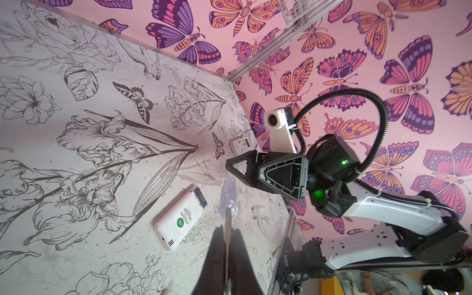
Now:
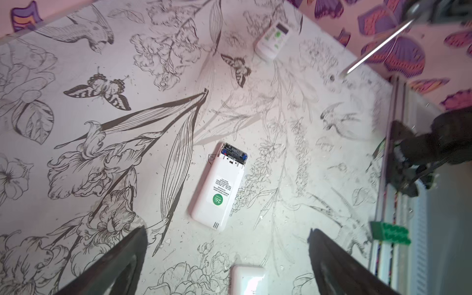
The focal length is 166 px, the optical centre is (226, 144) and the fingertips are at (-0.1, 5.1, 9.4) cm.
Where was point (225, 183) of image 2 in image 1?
[189, 214]
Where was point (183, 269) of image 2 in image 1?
[127, 270]
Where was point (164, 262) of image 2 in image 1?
[115, 255]
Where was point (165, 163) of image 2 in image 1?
[153, 174]
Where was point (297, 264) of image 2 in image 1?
out of view
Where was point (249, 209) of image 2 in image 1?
[193, 246]
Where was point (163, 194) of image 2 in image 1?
[142, 196]
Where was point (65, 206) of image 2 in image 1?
[64, 156]
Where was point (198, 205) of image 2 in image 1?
[164, 219]
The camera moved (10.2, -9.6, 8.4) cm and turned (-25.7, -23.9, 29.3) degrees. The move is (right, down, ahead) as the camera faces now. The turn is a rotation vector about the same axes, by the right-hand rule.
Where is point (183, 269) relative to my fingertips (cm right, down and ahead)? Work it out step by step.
Same point in image 1: (127, 270)
Lens distortion: small
Corrected for the turn = (127, 270) rotated by (25.7, 23.9, -29.3) degrees = (252, 182)
Disparity in y = 182 − 269 = -87 px
Pixels from centre = 182 − 144 = 38 px
Depth = (focal length × move down − pixels from centre × move ahead) / disparity = (166 × (-9.6) − 38 × 8.4) / (-87) = (-1593.6 − 319.2) / (-87) = -1912.8 / (-87) = 22.0 cm
Right of the camera ≈ -5.7 cm
Down from the camera ≈ 15.6 cm
Offset = (right, down, depth) − fingertips = (-5.7, 15.6, 22.0) − (-0.1, 5.1, 9.4) = (-5.6, 10.5, 12.6) cm
Between the fingers? no
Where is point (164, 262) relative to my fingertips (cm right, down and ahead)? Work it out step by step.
Same point in image 1: (115, 255)
Lens distortion: small
Corrected for the turn = (115, 255) rotated by (25.7, 23.9, -29.3) degrees = (238, 177)
Disparity in y = 177 − 262 = -85 px
Pixels from centre = 177 − 144 = 33 px
Depth = (focal length × move down − pixels from centre × move ahead) / disparity = (166 × (-9.6) − 33 × 8.4) / (-85) = (-1593.6 − 277.2) / (-85) = -1870.8 / (-85) = 22.0 cm
Right of the camera ≈ -8.3 cm
Down from the camera ≈ 14.7 cm
Offset = (right, down, depth) − fingertips = (-8.3, 14.7, 22.0) − (-0.1, 5.1, 9.4) = (-8.2, 9.6, 12.6) cm
Between the fingers? no
